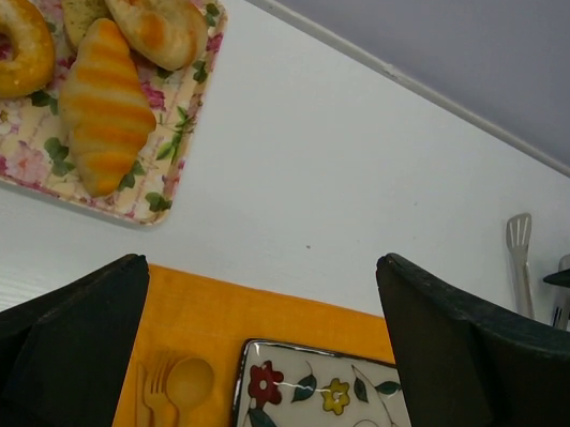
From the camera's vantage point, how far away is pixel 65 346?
0.308 feet

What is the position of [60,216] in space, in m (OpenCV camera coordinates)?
(-0.191, 0.003, 0.351)

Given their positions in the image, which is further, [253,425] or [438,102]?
[438,102]

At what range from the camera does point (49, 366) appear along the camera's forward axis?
0.09m

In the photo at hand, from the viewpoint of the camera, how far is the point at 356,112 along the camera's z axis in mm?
571

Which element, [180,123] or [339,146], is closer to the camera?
[180,123]

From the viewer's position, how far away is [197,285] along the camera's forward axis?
1.256ft

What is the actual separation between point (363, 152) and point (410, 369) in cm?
46.0

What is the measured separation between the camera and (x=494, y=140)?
721 mm

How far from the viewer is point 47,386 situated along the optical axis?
86 millimetres

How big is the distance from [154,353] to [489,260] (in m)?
0.49

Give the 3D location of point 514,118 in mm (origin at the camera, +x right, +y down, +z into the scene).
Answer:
(402, -167, 734)

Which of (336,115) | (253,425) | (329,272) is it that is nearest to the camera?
(253,425)

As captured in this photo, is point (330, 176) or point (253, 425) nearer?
point (253, 425)

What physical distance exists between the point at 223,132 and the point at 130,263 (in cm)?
34.0

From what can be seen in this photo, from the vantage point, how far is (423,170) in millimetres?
602

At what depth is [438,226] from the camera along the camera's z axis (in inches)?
22.84

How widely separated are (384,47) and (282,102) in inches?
8.69

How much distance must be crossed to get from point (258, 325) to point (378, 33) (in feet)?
1.48

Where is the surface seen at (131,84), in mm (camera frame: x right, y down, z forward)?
(-132, -112, 357)

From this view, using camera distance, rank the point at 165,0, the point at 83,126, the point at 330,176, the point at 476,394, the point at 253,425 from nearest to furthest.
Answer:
the point at 476,394 → the point at 83,126 → the point at 253,425 → the point at 165,0 → the point at 330,176

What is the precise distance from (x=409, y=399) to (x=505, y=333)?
2.03 inches

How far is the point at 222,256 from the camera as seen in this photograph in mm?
412
